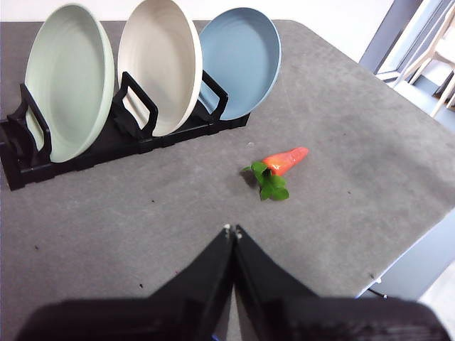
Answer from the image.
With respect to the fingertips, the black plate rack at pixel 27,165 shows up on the left side of the frame.
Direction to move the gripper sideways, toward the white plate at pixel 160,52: left.
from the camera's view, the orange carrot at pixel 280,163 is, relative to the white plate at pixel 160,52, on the right.
